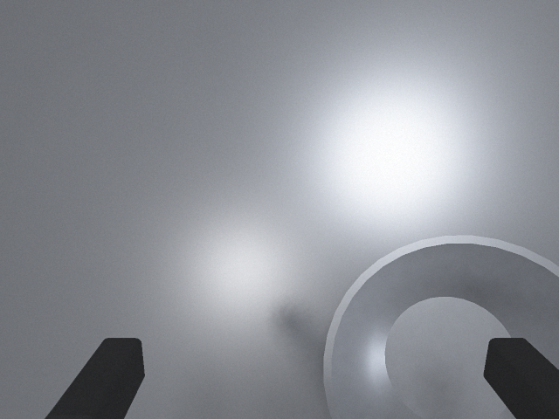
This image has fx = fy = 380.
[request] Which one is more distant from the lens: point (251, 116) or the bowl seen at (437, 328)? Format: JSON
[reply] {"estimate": "point (251, 116)"}
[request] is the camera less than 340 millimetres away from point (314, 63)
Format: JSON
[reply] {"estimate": true}
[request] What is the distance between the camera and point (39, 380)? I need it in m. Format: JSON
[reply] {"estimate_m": 0.200}
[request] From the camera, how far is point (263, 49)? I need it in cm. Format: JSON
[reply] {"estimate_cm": 20.3}
